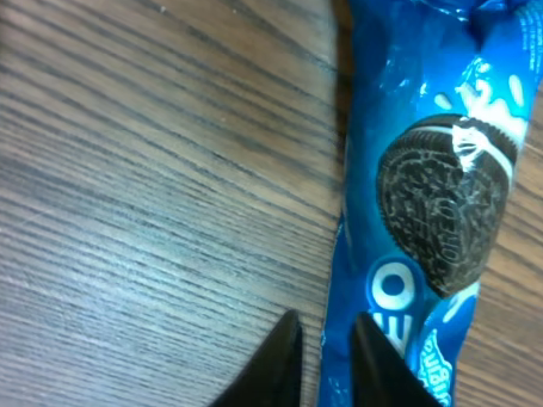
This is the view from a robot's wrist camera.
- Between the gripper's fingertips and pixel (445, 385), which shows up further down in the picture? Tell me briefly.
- Pixel (445, 385) is further down in the picture.
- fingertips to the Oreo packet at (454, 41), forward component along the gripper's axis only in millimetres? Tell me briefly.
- Close to 19 mm.
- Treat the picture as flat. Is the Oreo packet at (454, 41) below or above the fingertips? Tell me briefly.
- The Oreo packet at (454, 41) appears above the fingertips in the picture.
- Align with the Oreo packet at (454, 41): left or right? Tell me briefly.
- Right, as far as I can tell.
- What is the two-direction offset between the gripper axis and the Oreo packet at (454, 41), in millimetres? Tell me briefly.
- Move 28 mm right and 66 mm up.
